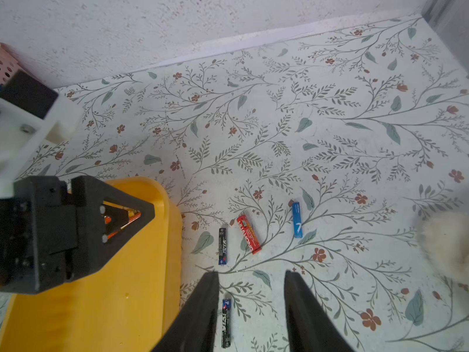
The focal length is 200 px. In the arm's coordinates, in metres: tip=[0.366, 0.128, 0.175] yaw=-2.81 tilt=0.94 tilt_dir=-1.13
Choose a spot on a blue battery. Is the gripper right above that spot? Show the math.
Blue battery: pixel (297, 220)
Where the gripper would land: (271, 282)
Error right in the image ≈ 0.037 m
Error up in the image ≈ 0.067 m
Image right, in the arm's axes = (cos(yaw), sin(yaw)) = (cos(-2.81), sin(-2.81)) = (-0.946, -0.326)
Image up, in the arm's axes = (-sin(yaw), cos(yaw)) = (0.326, -0.946)
Move = error right · image right + error up · image up = 0.037 · (-0.946, -0.326) + 0.067 · (0.326, -0.946) = (-0.013, -0.075) m
Goal = tip + move = (0.366, 0.128) + (-0.013, -0.075) = (0.353, 0.053) m
Length of the move = √((-0.013)² + (-0.075)²) = 0.076 m
Lined up (within 0.02 m)? 0.076 ≥ 0.02, so no
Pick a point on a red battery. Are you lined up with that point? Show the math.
Red battery: pixel (248, 234)
Where the gripper would land: (271, 282)
Error right in the image ≈ -0.026 m
Error up in the image ≈ 0.050 m
Image right, in the arm's axes = (cos(yaw), sin(yaw)) = (cos(-2.81), sin(-2.81)) = (-0.946, -0.326)
Image up, in the arm's axes = (-sin(yaw), cos(yaw)) = (0.326, -0.946)
Move = error right · image right + error up · image up = -0.026 · (-0.946, -0.326) + 0.050 · (0.326, -0.946) = (0.041, -0.039) m
Goal = tip + move = (0.366, 0.128) + (0.041, -0.039) = (0.407, 0.089) m
Length of the move = √(0.041² + (-0.039)²) = 0.057 m
Lined up (within 0.02 m)? 0.057 ≥ 0.02, so no
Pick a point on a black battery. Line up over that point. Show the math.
Black battery: pixel (223, 245)
Where the gripper would land: (271, 282)
Error right in the image ≈ -0.060 m
Error up in the image ≈ 0.039 m
Image right, in the arm's axes = (cos(yaw), sin(yaw)) = (cos(-2.81), sin(-2.81)) = (-0.946, -0.326)
Image up, in the arm's axes = (-sin(yaw), cos(yaw)) = (0.326, -0.946)
Move = error right · image right + error up · image up = -0.060 · (-0.946, -0.326) + 0.039 · (0.326, -0.946) = (0.069, -0.017) m
Goal = tip + move = (0.366, 0.128) + (0.069, -0.017) = (0.435, 0.111) m
Length of the move = √(0.069² + (-0.017)²) = 0.071 m
Lined up already (within 0.02 m)? 0.071 ≥ 0.02, so no
